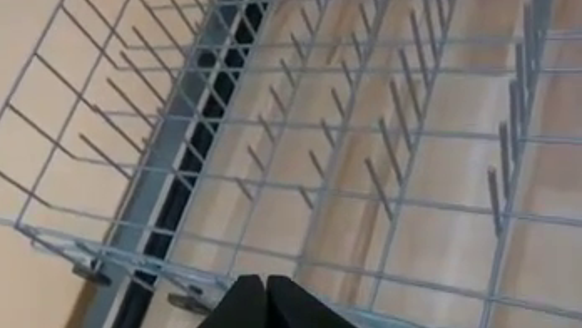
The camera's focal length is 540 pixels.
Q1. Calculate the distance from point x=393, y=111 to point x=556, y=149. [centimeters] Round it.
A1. 14 centimeters

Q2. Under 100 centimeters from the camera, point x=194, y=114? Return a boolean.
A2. True

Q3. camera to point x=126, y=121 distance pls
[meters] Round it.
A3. 0.68 meters

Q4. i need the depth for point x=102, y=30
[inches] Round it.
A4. 31 inches

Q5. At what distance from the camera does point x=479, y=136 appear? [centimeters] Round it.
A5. 50 centimeters

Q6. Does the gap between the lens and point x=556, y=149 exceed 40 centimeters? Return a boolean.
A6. True

